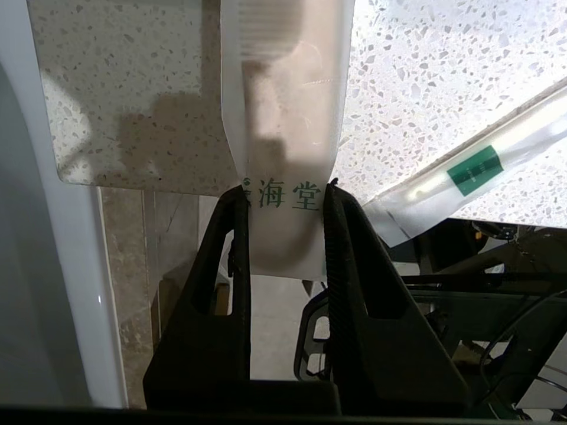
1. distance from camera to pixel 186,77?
221 millimeters
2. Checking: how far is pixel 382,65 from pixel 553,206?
159 millimeters
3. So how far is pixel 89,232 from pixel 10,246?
640 millimeters
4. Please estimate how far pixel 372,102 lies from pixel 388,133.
23 millimeters
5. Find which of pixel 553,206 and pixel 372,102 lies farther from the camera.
pixel 553,206
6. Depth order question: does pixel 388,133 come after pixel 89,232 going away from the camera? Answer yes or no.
no
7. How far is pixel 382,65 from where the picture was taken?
222 millimeters
